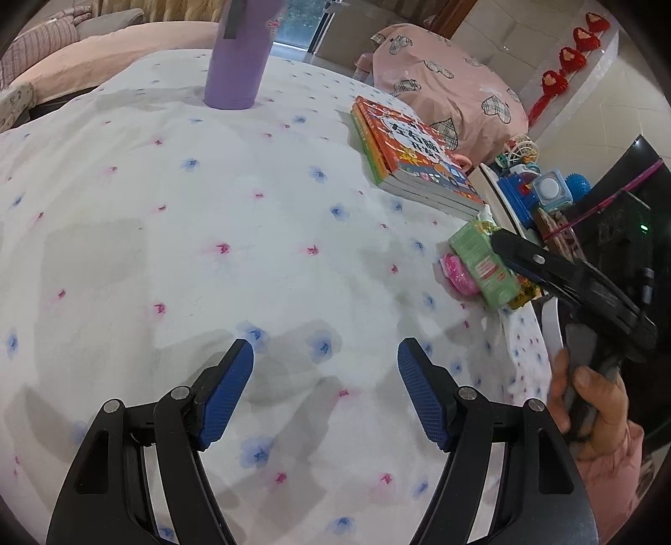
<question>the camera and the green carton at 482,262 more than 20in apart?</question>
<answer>No.</answer>
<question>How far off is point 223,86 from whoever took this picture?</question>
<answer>~20.3cm.</answer>
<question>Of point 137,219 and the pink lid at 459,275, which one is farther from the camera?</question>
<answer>The pink lid at 459,275.</answer>
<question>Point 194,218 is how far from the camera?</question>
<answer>~15.3cm.</answer>
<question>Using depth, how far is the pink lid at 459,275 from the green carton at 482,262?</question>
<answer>~3.0cm.</answer>
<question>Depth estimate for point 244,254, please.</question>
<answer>~15.5cm.</answer>
